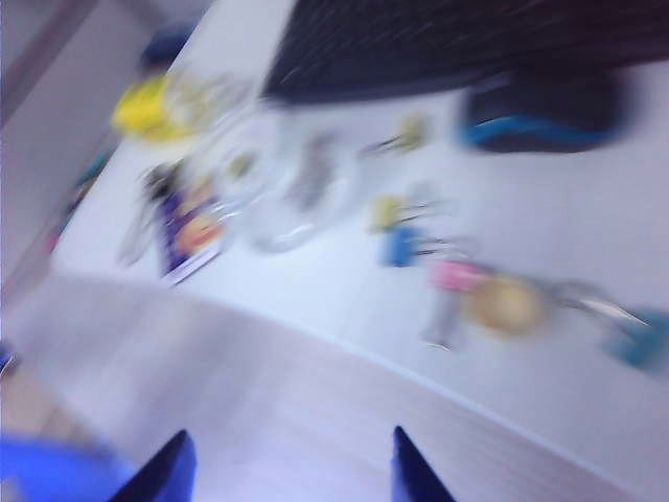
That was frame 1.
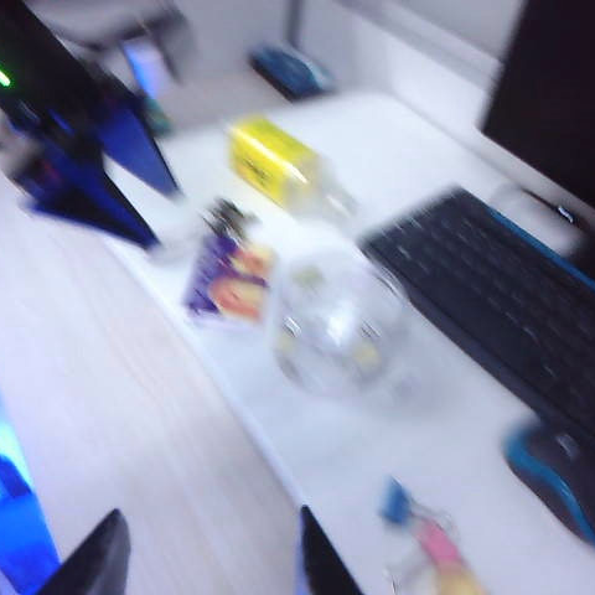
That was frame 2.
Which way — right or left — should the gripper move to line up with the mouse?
right

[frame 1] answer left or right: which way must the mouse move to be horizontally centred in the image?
left

